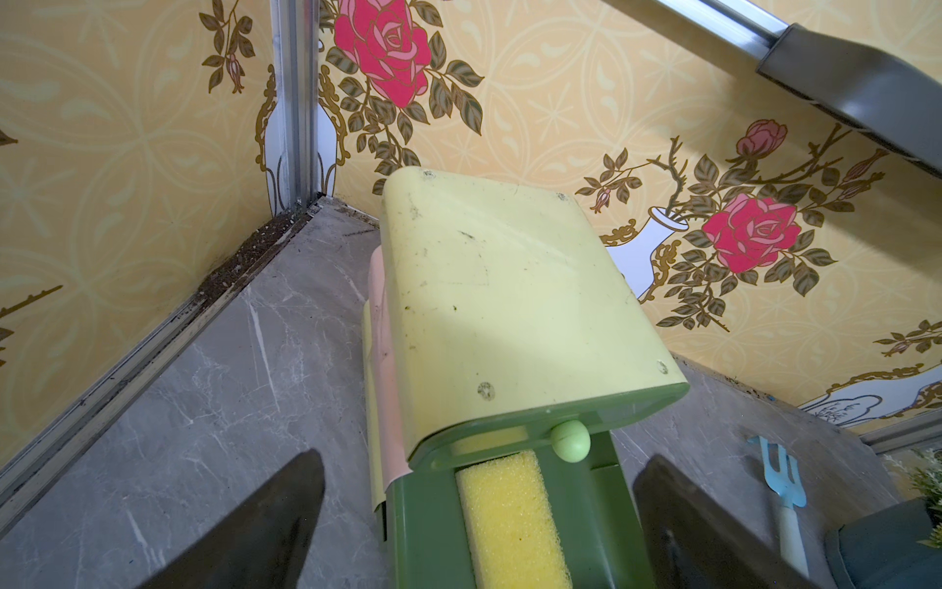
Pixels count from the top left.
Query: Please indicate whether the light green knob is to the left or right of the robot's gripper in the image.
Result: right
Query: Which way should the gripper move sideways to get away from the yellow sponge, left or right?
Result: left
